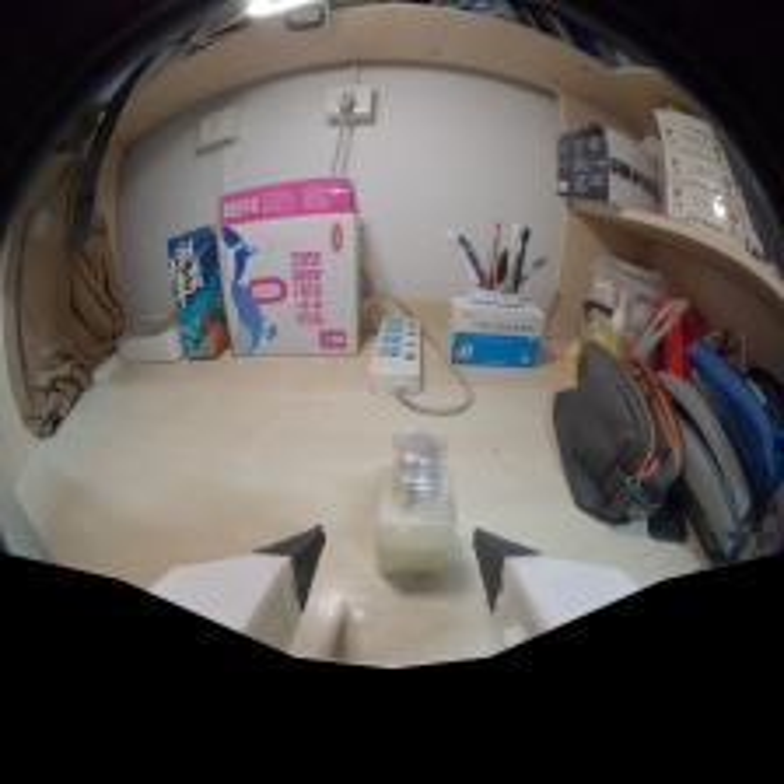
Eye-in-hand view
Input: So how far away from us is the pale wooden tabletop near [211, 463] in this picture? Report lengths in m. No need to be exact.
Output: Close to 0.28 m.
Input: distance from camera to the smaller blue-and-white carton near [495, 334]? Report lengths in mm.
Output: The smaller blue-and-white carton near [495, 334] sits about 441 mm away.
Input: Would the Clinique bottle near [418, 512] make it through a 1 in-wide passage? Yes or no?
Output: no
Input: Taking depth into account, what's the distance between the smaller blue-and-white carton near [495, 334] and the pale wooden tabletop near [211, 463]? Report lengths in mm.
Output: Around 417 mm, point to point.
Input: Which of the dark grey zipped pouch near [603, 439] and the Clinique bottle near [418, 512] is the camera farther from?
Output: That would be the dark grey zipped pouch.
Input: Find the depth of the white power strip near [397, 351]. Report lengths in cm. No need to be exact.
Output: 43 cm, roughly.
